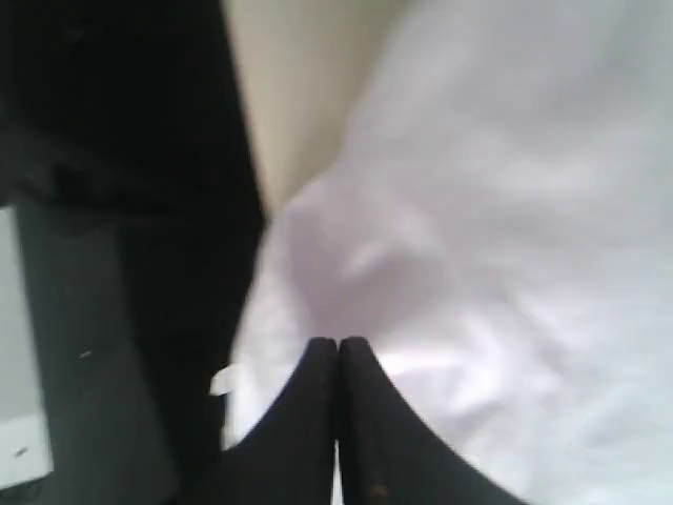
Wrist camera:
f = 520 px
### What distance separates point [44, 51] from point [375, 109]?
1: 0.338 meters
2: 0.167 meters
2

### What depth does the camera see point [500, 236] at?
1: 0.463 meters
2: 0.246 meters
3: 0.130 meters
3

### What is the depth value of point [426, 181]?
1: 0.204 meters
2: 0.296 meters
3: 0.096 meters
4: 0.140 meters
4

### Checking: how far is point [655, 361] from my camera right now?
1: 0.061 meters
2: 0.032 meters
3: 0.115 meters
3

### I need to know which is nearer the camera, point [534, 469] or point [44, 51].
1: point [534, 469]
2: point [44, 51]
1

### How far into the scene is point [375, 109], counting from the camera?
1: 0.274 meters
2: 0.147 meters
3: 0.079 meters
2

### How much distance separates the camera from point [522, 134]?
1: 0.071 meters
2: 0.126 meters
2

